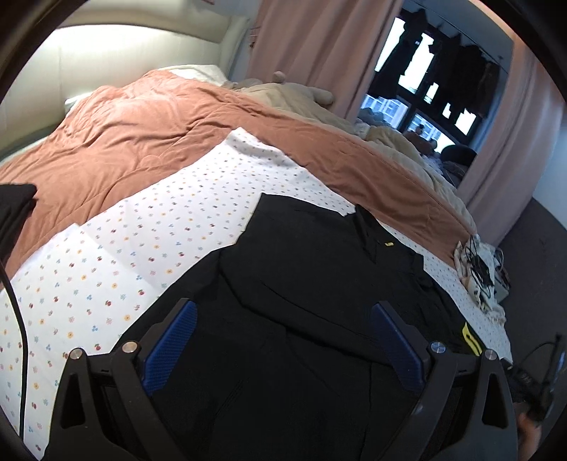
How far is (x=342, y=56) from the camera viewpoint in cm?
98.5

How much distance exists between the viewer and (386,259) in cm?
45.0

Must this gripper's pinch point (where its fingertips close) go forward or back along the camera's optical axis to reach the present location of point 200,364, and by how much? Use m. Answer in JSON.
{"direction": "forward", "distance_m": 0.050}

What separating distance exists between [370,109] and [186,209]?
6.012ft

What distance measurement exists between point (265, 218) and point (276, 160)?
0.837 ft

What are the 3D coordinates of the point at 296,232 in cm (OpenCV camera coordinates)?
(2.7, -1.4, 39.2)

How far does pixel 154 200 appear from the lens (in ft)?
1.132

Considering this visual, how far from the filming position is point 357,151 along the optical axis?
0.636m

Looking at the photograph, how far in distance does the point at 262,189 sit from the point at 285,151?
0.172 m

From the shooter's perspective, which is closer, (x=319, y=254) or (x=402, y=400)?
(x=402, y=400)

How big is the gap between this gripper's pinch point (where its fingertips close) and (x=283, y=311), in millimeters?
146

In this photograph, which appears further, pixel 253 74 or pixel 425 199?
pixel 253 74

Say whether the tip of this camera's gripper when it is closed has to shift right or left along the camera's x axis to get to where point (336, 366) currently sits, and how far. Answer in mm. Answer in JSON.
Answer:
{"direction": "right", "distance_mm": 68}

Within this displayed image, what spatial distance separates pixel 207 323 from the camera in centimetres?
21.9

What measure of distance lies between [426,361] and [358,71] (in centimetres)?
147.9

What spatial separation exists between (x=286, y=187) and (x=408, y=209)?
1.401 ft

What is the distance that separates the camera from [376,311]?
0.103 m

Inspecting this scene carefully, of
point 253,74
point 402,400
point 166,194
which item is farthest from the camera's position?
point 253,74

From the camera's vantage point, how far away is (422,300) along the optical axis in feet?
1.255

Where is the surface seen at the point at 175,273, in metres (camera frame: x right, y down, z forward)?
(-0.137, 0.043, 0.259)

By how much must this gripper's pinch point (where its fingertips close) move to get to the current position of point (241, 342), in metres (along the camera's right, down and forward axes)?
(-0.043, 0.075, 0.088)

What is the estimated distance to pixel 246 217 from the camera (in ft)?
1.346

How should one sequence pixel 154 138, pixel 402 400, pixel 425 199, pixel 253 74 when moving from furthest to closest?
1. pixel 253 74
2. pixel 425 199
3. pixel 154 138
4. pixel 402 400

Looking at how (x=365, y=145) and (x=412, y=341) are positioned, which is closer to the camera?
(x=412, y=341)

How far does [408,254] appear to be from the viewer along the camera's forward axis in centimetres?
50.4

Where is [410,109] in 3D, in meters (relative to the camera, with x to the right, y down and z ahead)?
(1.412, -1.423, 1.771)

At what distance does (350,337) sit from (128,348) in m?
0.268
